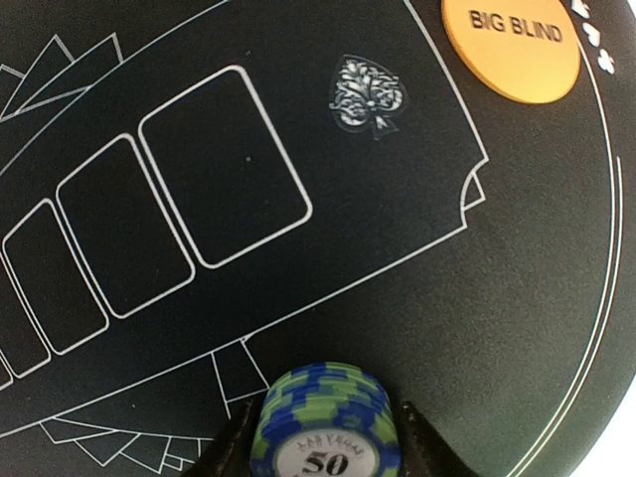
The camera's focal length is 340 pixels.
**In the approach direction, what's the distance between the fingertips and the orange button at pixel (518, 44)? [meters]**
0.030 m

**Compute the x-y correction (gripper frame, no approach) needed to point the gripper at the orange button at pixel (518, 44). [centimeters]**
right by 5.6 cm, up by 10.9 cm

